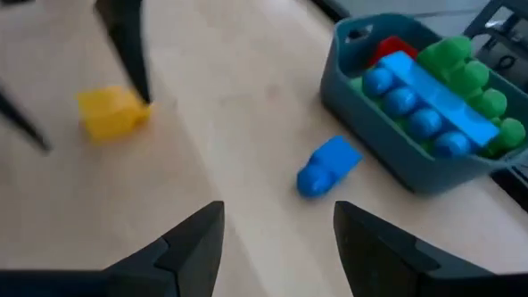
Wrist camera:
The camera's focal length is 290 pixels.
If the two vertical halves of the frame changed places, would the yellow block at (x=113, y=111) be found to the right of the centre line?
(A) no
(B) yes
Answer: (B) yes
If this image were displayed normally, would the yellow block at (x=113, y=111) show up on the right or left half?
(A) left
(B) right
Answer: (A) left
